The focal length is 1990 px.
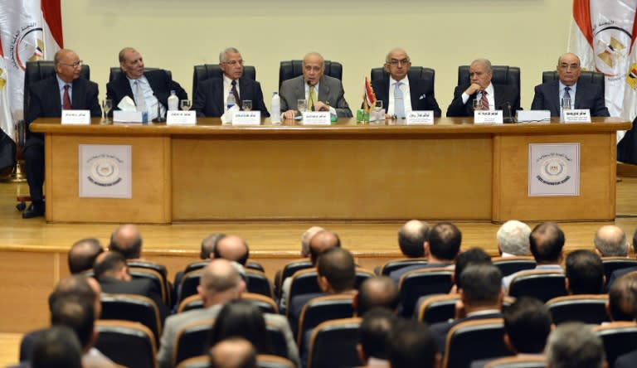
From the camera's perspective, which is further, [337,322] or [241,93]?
[241,93]

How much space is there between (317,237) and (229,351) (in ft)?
12.8

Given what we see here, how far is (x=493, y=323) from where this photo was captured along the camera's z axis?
7.01m

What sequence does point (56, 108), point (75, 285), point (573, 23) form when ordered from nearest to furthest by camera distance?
point (75, 285) → point (56, 108) → point (573, 23)

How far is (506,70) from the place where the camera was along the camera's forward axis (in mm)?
16516

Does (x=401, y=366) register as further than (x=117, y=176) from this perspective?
No

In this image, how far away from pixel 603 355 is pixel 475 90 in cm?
993

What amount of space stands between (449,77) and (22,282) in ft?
27.4

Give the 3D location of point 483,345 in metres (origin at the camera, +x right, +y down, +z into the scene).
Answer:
(0.58, 0.57, 7.01)

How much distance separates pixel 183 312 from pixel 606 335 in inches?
66.1

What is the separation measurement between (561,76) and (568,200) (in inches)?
84.3

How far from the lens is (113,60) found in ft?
64.9

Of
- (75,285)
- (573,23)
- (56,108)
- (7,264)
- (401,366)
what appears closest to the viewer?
(401,366)

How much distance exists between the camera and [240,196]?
14.1 m

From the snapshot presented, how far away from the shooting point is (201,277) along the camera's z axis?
26.8 ft

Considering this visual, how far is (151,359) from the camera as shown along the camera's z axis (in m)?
7.39

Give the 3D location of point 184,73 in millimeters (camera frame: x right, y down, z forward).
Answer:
(-1325, -1095, 19656)

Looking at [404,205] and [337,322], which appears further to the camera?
[404,205]

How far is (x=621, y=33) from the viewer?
18719mm

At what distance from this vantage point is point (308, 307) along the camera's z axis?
777 centimetres

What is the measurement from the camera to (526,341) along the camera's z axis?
655cm

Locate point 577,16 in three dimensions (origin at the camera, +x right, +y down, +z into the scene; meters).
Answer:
(2.49, -1.61, 19.08)

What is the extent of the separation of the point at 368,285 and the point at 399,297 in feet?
2.30
